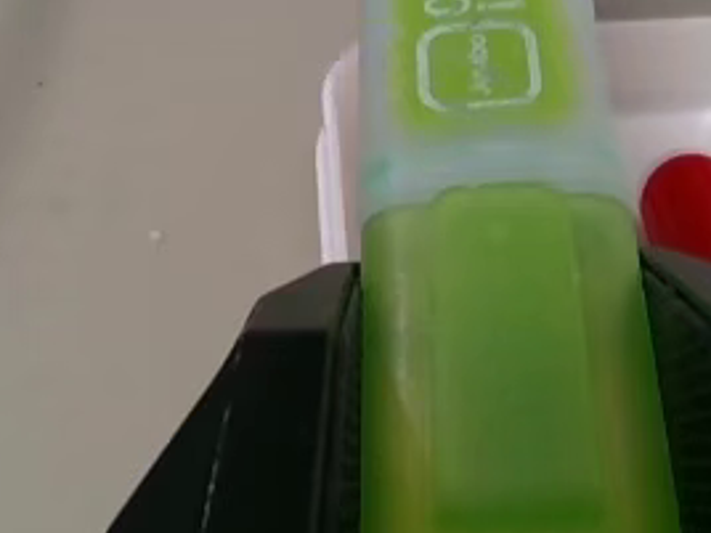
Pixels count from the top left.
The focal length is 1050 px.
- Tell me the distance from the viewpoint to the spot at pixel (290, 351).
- 8.0 cm
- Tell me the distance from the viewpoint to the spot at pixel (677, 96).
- 20.6 cm
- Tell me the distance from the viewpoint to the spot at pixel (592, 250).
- 9.1 cm
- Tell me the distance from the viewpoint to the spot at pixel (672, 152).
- 20.0 cm
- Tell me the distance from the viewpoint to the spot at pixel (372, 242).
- 9.8 cm
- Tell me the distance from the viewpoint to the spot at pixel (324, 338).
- 8.1 cm
